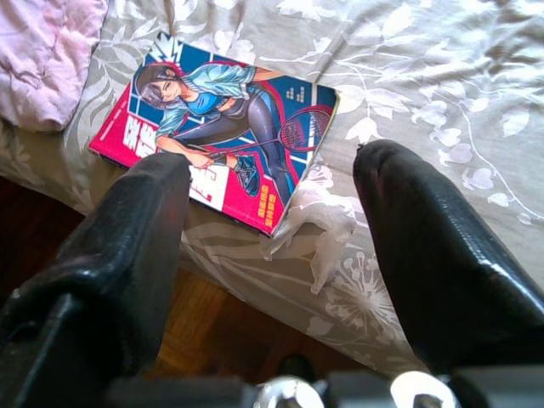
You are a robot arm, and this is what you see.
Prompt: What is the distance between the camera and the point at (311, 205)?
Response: Roughly 295 millimeters from the viewpoint.

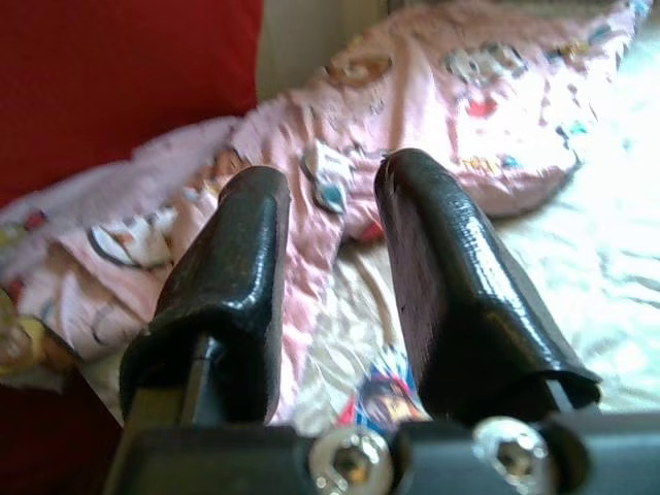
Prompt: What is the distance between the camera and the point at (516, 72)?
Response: Roughly 882 millimeters from the viewpoint.

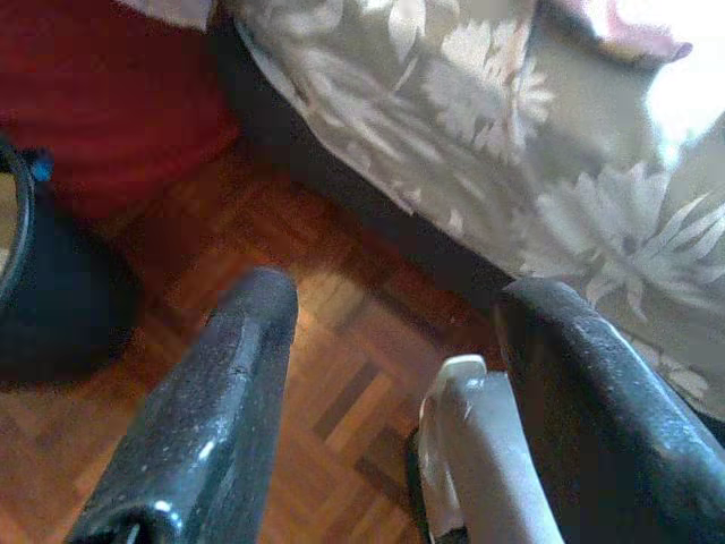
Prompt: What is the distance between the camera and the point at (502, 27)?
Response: Roughly 298 millimeters from the viewpoint.

